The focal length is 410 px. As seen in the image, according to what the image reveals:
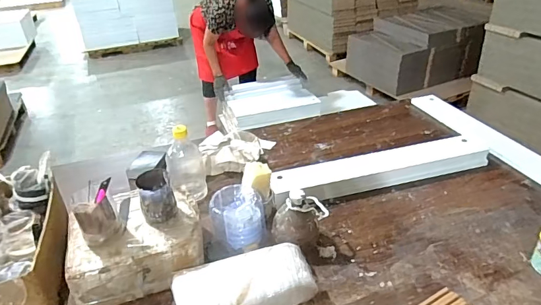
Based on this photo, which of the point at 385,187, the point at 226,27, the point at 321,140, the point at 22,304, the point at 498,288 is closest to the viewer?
the point at 22,304

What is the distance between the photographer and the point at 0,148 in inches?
95.46

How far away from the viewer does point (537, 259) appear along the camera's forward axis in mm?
714

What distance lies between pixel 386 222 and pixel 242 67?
6.395 ft

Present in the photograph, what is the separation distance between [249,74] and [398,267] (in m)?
2.128

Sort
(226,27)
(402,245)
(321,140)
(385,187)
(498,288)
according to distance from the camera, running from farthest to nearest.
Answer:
1. (226,27)
2. (321,140)
3. (385,187)
4. (402,245)
5. (498,288)

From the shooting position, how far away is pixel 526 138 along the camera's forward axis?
221.2cm

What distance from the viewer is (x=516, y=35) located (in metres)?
2.045

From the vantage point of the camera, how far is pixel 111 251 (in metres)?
0.674

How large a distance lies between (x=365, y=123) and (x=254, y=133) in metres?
0.325

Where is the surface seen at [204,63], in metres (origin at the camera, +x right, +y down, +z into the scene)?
(-0.396, -0.536, 2.460)

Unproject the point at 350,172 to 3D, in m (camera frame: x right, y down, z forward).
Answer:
(0.181, 0.046, 0.927)

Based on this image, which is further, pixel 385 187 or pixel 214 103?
pixel 214 103

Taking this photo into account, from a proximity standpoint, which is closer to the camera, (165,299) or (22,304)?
(22,304)

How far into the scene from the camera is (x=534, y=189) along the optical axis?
901 millimetres

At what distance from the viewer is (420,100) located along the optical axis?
1283 mm

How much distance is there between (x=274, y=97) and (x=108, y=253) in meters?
1.808

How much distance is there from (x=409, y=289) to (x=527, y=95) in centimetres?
185.0

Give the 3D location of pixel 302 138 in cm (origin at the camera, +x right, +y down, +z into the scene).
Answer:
(9.0, -4.0, 114.5)

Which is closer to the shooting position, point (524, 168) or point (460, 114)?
point (524, 168)

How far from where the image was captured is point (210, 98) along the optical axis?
2.590 metres

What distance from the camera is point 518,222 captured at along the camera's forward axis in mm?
820

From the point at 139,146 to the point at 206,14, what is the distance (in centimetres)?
86.8
